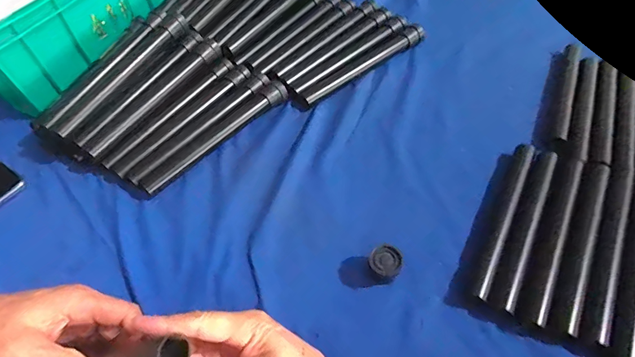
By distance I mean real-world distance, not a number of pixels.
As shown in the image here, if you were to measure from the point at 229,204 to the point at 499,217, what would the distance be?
1.051 feet

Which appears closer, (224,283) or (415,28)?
(224,283)

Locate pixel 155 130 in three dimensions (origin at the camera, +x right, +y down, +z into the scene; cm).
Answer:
(-22.8, -6.8, 52.4)

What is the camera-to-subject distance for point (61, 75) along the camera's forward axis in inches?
22.56

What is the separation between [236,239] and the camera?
438 millimetres

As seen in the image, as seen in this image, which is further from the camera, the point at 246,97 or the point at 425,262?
the point at 246,97

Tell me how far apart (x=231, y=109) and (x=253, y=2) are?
240mm

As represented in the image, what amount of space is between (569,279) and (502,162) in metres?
0.159

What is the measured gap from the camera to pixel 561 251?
386mm

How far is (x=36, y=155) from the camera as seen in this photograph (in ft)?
1.787

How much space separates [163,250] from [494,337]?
36.2cm

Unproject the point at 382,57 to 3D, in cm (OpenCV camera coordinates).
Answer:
(10.5, -19.5, 60.1)

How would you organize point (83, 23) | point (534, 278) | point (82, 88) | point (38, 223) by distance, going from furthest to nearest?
1. point (83, 23)
2. point (82, 88)
3. point (38, 223)
4. point (534, 278)

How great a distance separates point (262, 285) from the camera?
401 mm

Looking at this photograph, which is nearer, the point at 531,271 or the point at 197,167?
the point at 531,271

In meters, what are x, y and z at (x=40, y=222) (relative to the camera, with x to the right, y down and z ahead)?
(-0.345, 0.054, 0.463)

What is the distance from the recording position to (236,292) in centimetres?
39.6

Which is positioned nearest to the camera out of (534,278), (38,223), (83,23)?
(534,278)

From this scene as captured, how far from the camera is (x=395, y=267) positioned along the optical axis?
377 millimetres

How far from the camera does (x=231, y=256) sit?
425 millimetres

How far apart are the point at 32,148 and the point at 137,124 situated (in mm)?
175

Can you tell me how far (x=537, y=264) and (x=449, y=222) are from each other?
0.320 feet

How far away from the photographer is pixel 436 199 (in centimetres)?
46.1
